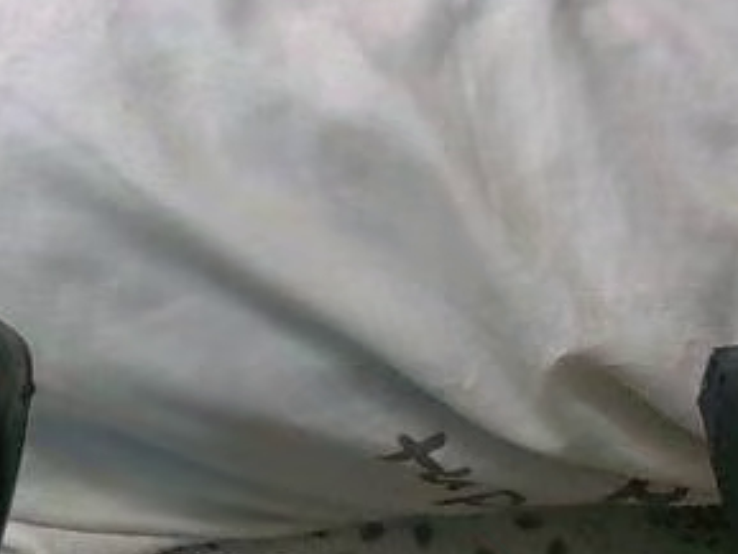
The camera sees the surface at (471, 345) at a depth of 0.214 m.
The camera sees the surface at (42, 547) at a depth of 0.247 m.
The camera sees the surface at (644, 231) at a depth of 0.219 m.
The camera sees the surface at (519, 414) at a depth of 0.217 m.
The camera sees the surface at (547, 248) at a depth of 0.215 m.
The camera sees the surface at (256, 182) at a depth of 0.213 m.
